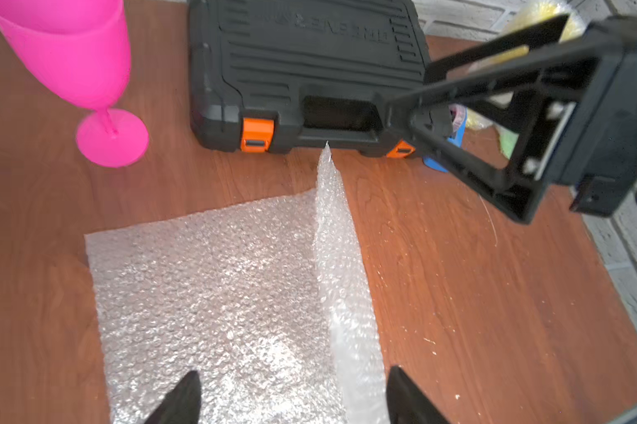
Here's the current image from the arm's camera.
The bubble wrap sheet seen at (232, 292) is located 234mm from the end effector's fingertips.
